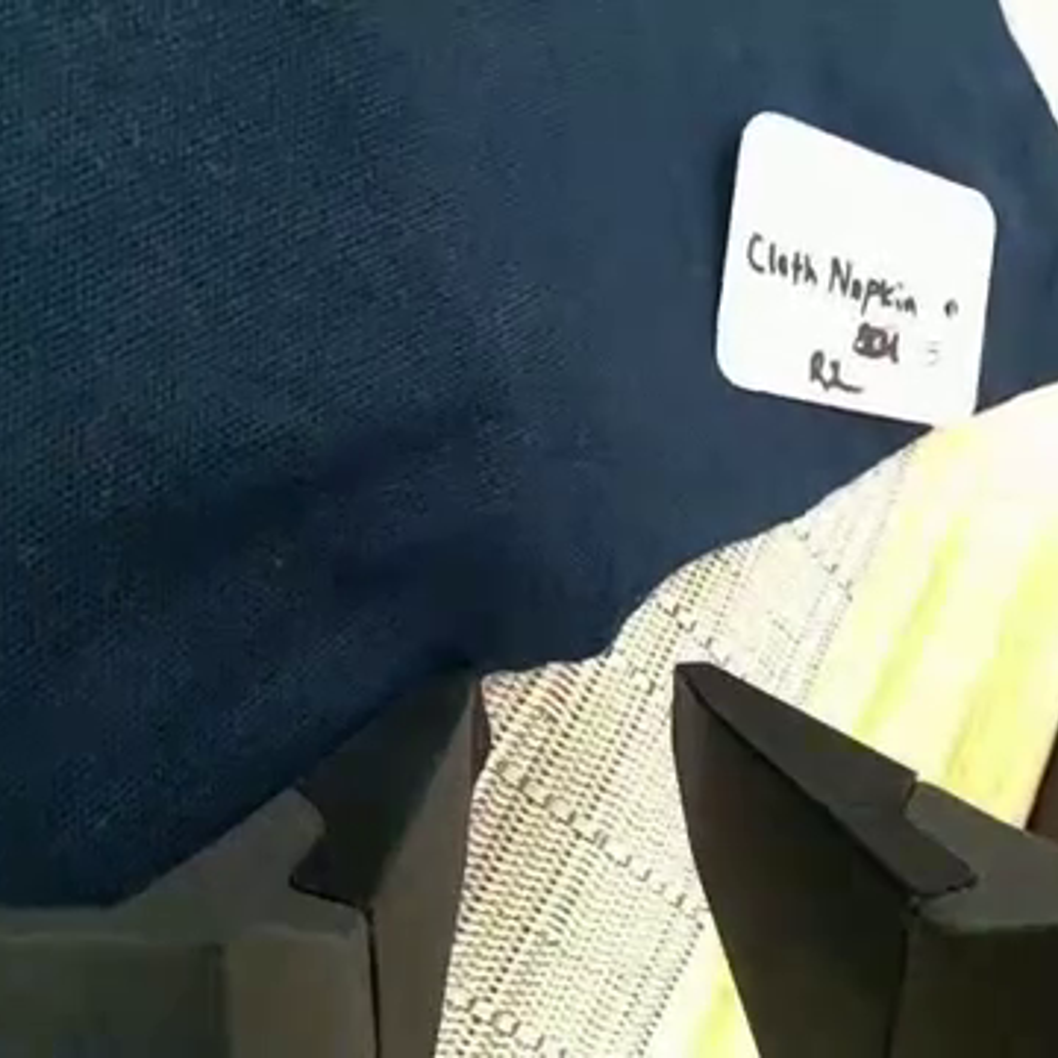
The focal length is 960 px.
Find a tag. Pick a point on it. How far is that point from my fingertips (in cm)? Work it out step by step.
Where the fingertips would meet: pixel (572, 704), depth ≈ 11.0 cm
Tag: pixel (856, 265), depth ≈ 14.0 cm
Ahead = object depth - fingertip depth = 14.0 - 11.0 = 3.0 cm
Right of the fingertips ≈ 4.5 cm
Down from the fingertips ≈ -5.9 cm
Distance = √(ahead² + right² + down²) = √(3.0² + 4.5² + (-5.9)²) = 8.0 cm
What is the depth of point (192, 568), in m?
0.09
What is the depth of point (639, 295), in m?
0.12
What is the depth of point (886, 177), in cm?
14.3
